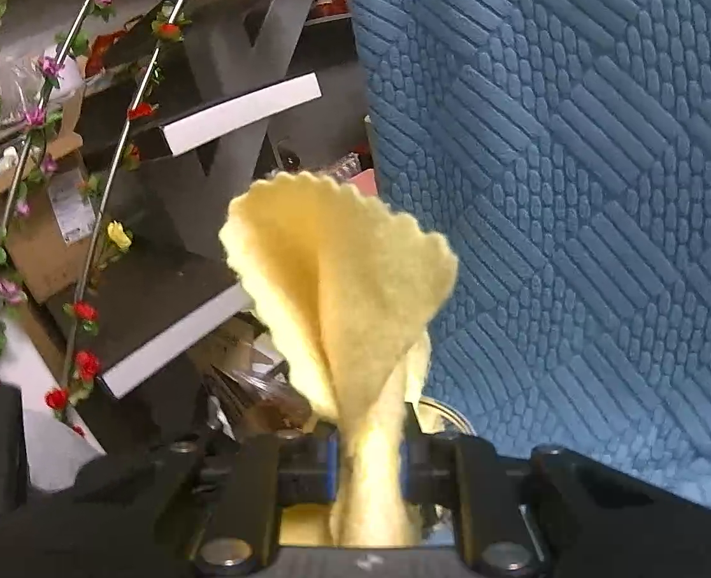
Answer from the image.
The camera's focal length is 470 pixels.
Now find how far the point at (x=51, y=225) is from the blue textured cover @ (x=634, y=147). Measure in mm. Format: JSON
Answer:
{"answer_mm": 870}
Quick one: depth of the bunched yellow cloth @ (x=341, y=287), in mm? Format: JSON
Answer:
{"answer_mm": 119}
